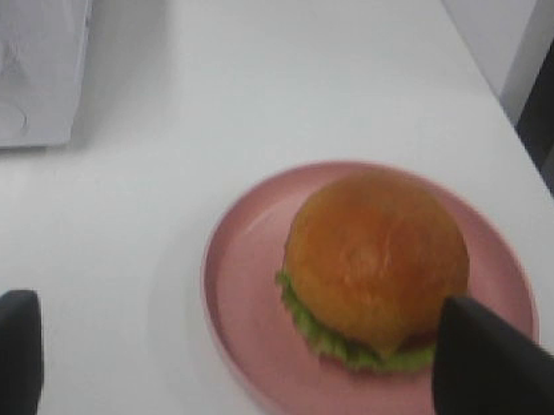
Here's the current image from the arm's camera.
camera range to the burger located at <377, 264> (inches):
13.0
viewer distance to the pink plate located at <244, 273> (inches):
16.9
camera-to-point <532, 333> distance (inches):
15.4
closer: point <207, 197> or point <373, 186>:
point <373, 186>
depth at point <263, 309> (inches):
16.4
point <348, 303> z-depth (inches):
13.1
